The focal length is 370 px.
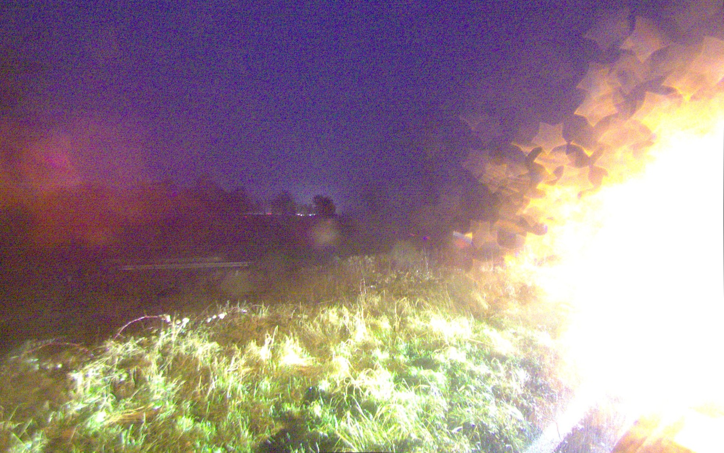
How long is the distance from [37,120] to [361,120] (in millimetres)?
24166

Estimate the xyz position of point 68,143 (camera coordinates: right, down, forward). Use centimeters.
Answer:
(-1488, -392, 1932)

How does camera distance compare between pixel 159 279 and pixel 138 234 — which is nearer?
pixel 159 279

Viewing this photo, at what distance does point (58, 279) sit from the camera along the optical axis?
25745 mm

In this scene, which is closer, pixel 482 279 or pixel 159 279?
pixel 482 279

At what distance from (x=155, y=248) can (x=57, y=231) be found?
21819mm

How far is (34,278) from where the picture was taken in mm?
27193

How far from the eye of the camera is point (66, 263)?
35.8 meters

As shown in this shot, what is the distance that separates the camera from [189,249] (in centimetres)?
5832

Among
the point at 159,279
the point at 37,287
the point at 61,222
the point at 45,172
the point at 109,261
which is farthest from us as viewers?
the point at 61,222

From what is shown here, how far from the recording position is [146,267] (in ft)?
91.6

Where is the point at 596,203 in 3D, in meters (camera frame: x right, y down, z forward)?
(16.52, -1.22, 25.84)

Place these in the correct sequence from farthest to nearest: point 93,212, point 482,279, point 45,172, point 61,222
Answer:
point 93,212, point 61,222, point 45,172, point 482,279

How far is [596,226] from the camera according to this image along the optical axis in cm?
2584

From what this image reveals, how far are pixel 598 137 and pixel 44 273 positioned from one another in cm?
8952

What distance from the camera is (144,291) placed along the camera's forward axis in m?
25.7

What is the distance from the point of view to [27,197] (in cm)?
2566

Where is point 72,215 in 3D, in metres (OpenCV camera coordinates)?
(-51.55, -1.22, 67.74)

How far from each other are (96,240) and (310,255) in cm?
4588

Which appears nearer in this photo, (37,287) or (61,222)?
(37,287)

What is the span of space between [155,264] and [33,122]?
466 inches

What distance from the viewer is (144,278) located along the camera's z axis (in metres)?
26.6

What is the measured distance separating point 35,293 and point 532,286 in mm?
24469
